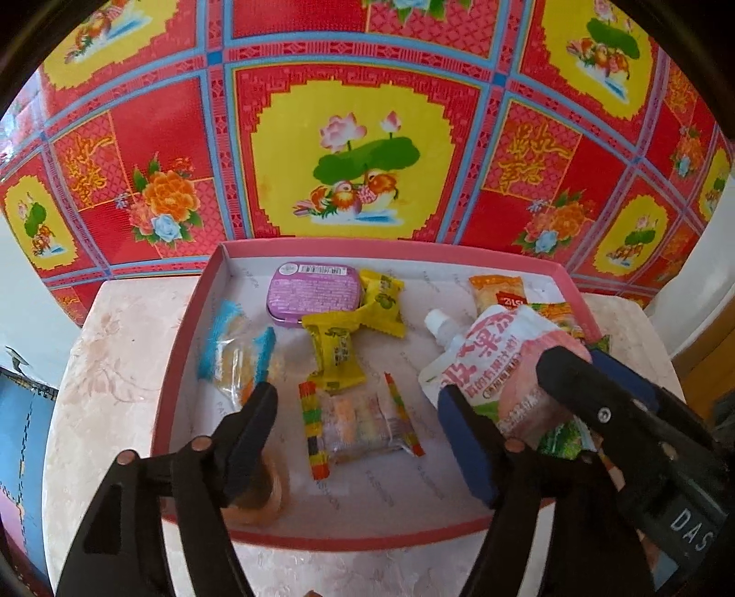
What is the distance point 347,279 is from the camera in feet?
0.590

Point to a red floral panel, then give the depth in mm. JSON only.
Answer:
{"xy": [348, 152], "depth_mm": 138}

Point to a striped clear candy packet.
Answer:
(362, 422)

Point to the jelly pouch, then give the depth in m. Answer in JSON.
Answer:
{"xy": [500, 367], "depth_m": 0.117}

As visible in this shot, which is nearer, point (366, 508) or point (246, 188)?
point (366, 508)

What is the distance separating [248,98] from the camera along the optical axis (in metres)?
0.105

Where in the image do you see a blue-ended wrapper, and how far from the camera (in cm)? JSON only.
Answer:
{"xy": [239, 353], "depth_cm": 13.7}

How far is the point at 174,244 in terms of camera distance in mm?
173

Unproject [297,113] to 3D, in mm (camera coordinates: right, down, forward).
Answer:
(-30, -103, 116)

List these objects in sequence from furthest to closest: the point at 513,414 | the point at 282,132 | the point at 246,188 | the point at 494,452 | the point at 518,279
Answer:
the point at 518,279 > the point at 246,188 > the point at 282,132 > the point at 513,414 > the point at 494,452

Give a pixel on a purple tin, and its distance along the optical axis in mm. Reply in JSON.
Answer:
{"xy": [312, 289], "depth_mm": 172}

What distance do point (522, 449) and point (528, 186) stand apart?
6.63 inches

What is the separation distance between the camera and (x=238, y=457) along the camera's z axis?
0.237 feet

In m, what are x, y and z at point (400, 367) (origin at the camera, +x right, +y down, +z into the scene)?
(0.026, 0.032, 0.163)

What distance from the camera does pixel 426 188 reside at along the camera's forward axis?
15.8 centimetres

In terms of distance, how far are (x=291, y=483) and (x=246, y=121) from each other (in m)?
0.187

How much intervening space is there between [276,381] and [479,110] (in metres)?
0.191

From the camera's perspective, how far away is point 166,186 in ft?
0.441

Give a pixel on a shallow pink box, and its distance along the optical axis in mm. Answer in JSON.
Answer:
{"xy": [185, 348], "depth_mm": 132}

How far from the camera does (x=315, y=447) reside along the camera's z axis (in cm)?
12.5

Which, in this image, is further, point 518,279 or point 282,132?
point 518,279

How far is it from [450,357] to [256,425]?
0.330 feet

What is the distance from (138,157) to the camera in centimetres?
11.3
